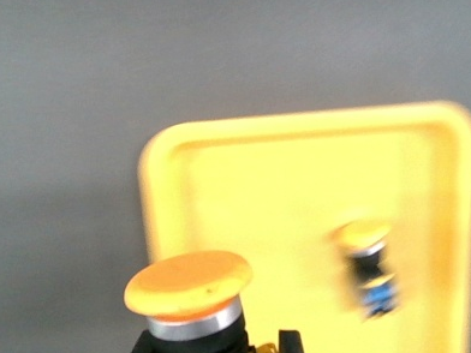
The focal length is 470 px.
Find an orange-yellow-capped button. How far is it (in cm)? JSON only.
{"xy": [183, 287], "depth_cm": 13.0}
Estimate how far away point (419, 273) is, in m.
0.425
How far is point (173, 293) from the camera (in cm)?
12.8
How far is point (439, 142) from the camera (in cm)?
38.4
